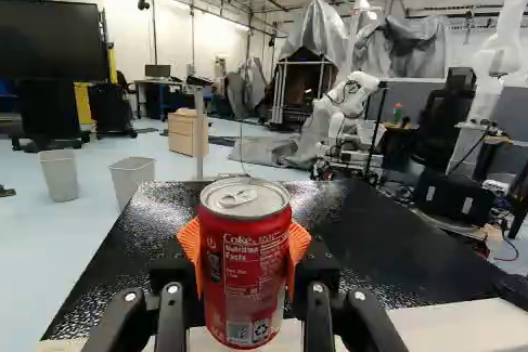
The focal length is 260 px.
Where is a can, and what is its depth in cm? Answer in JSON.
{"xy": [245, 214], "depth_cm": 13.6}
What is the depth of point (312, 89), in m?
5.160
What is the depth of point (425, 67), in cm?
337.5
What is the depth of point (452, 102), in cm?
200.0
